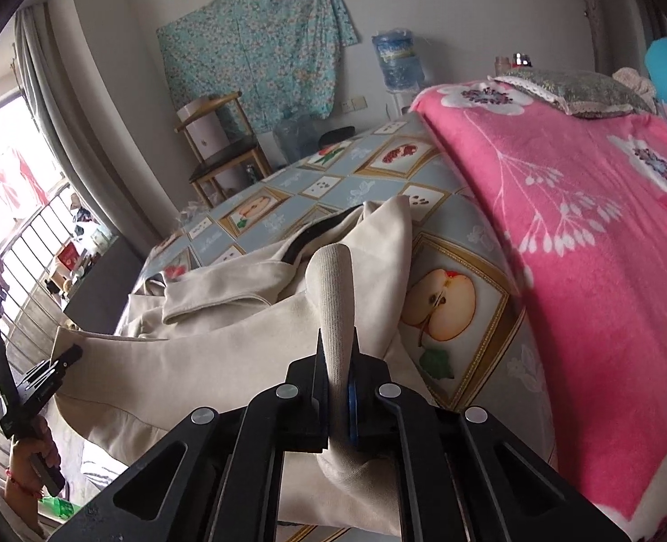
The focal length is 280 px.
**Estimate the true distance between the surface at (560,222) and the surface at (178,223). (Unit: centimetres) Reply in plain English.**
Measured point to point, the surface at (560,222) and the surface at (178,223) are 184cm apart.

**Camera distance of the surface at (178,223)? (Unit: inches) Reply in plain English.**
The distance between the lens and the surface at (178,223) is 61in.

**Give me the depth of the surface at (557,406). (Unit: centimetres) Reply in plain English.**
In camera coordinates, the surface at (557,406) has a depth of 14cm.

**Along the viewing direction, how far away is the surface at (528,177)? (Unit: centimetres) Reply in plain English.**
The distance between the lens and the surface at (528,177) is 26cm.

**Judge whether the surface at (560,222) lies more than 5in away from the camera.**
yep

